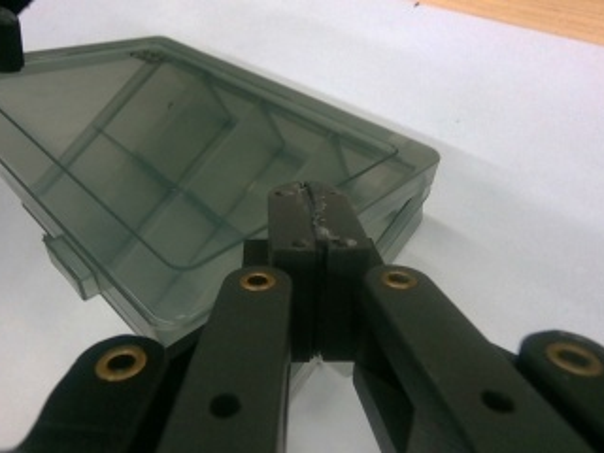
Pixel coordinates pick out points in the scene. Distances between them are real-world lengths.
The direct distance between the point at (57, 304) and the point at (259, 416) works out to 25.3cm.
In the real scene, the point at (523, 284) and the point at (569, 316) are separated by 2.0cm, point to point.
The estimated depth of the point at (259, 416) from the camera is 4.8cm.
